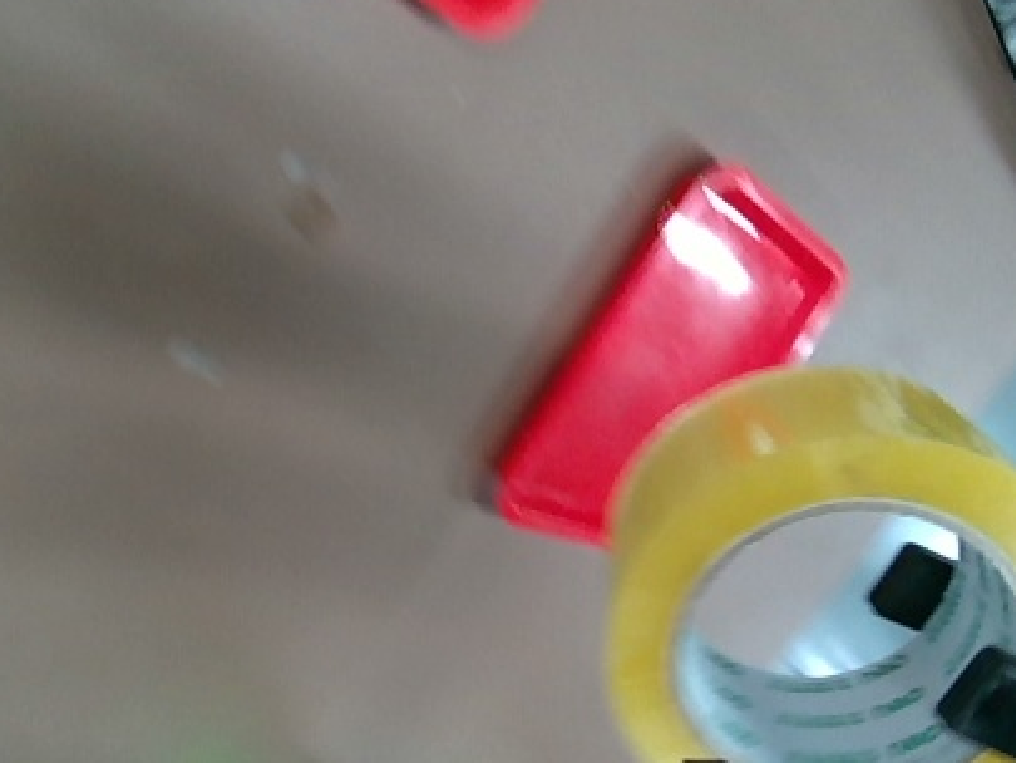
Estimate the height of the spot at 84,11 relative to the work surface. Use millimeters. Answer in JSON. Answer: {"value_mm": 0}
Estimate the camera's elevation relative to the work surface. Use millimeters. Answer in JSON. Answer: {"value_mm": 501}
